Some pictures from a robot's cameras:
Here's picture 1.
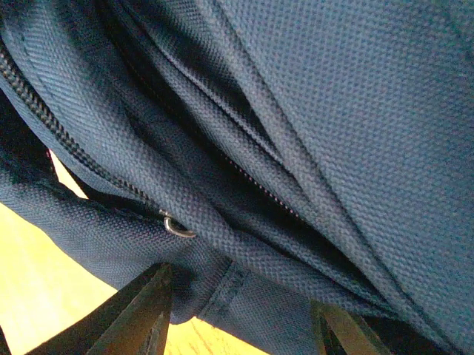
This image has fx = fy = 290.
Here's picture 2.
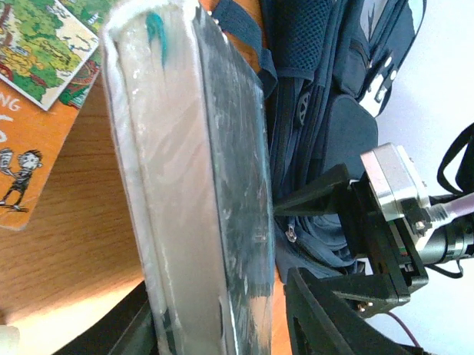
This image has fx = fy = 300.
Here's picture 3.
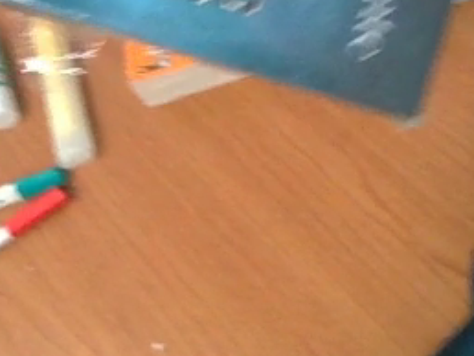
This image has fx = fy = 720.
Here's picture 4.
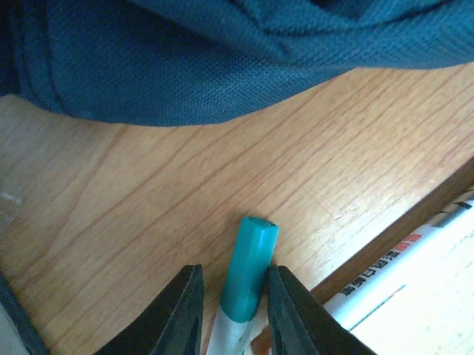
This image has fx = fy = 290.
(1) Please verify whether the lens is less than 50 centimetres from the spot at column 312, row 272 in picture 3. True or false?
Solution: True.
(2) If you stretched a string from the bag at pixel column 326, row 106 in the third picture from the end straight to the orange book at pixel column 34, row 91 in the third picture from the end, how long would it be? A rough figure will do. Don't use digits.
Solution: Twenty-seven centimetres.
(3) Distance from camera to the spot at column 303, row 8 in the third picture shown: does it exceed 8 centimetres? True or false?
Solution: True.
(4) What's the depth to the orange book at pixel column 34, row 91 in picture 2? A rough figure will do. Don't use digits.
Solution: Ten centimetres.
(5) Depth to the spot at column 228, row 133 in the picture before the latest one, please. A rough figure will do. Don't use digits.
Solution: Forty-one centimetres.
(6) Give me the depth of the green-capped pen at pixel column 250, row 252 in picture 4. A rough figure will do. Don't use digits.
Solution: Nine centimetres.
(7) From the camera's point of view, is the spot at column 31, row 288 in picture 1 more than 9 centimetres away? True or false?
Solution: True.
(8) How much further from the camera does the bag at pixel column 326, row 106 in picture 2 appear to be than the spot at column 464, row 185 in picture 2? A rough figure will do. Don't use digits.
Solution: Eight centimetres.
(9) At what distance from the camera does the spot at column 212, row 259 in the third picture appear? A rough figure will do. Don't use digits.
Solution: Thirty-nine centimetres.
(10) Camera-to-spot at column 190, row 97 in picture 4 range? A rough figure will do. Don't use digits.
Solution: Seven centimetres.
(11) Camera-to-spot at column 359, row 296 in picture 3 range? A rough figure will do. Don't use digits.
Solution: Thirty-six centimetres.
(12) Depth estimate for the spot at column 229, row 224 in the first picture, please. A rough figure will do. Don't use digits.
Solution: Seven centimetres.
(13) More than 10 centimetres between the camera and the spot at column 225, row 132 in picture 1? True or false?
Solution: False.
